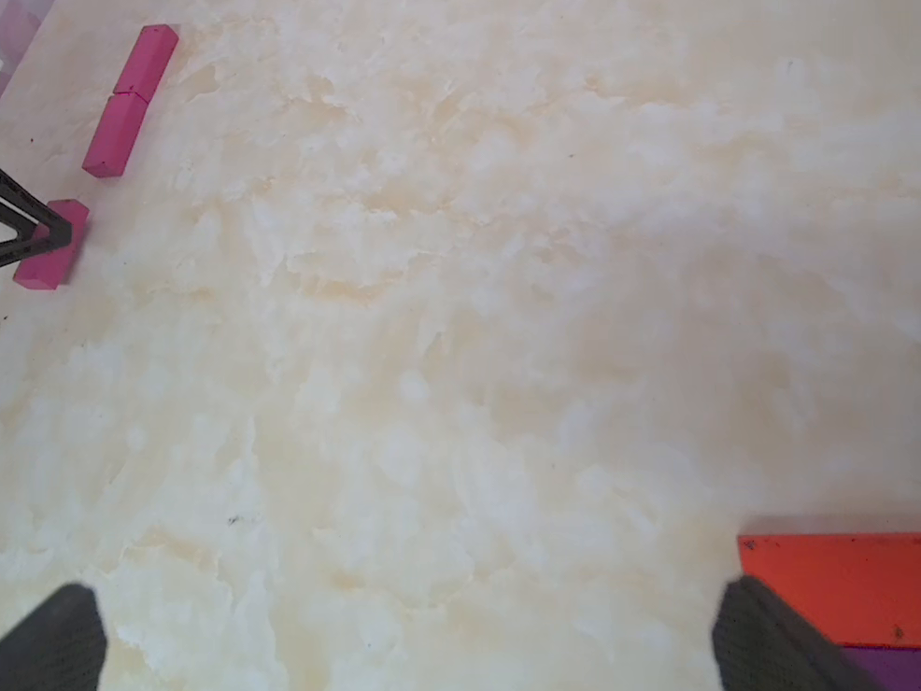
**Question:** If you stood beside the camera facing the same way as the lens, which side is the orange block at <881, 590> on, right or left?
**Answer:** right

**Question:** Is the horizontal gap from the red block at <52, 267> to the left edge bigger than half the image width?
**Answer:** no

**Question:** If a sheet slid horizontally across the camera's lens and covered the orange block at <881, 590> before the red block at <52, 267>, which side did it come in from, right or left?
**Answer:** right

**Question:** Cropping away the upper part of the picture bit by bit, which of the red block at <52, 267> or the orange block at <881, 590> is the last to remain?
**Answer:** the orange block

